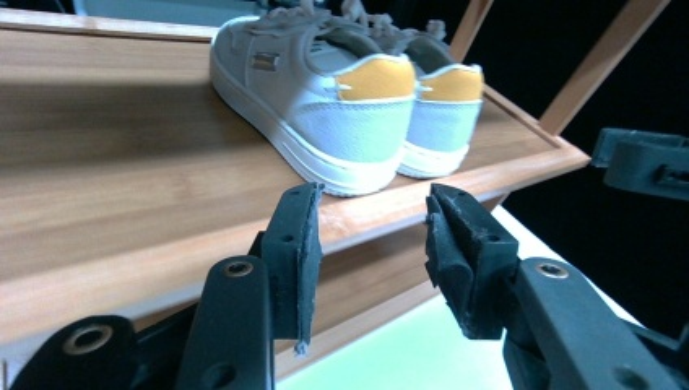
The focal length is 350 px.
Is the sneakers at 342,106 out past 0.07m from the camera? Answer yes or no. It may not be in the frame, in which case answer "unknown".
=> Yes.
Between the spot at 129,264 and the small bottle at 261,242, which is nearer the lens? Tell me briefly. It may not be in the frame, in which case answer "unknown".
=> unknown
